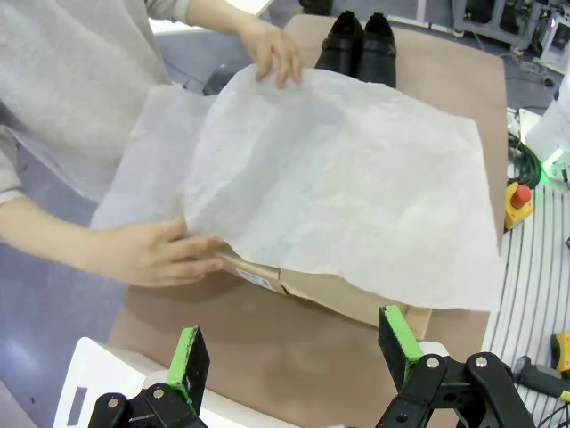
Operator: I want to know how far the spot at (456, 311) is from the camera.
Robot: around 44.5 centimeters
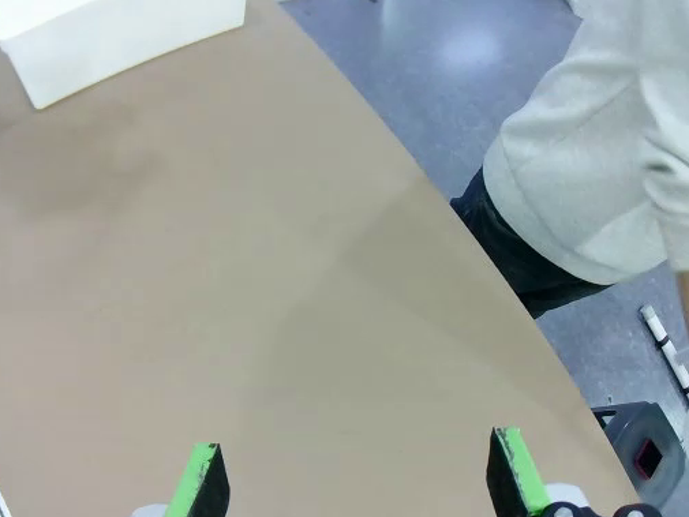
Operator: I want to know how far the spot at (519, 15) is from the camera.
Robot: around 255.0 centimeters
